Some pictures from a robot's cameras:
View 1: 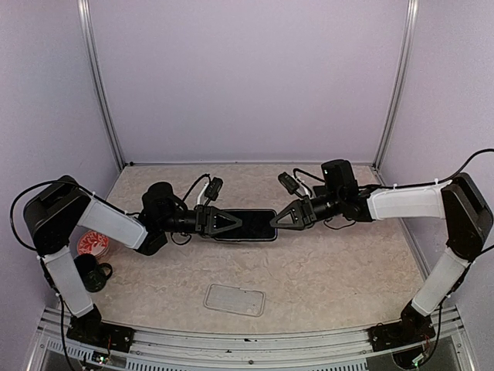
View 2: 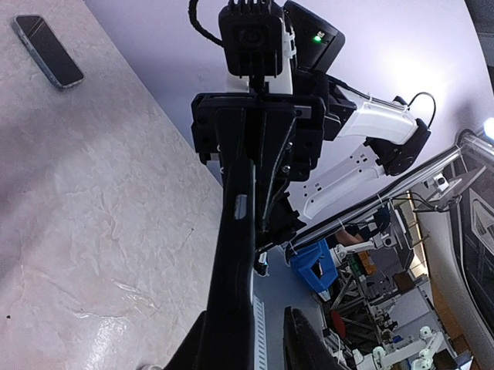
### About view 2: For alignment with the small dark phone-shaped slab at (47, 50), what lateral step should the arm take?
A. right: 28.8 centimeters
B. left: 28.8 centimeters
B.

